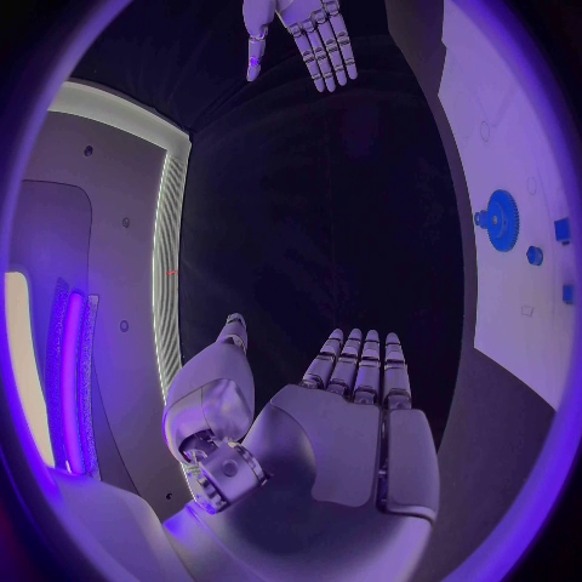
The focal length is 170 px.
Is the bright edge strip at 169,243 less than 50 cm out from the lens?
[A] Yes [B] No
B

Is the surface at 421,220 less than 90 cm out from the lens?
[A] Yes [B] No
A

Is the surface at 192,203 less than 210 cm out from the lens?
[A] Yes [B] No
A

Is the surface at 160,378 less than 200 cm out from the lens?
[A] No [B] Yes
B

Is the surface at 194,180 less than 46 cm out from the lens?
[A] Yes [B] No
B

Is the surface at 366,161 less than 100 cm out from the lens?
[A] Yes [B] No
A

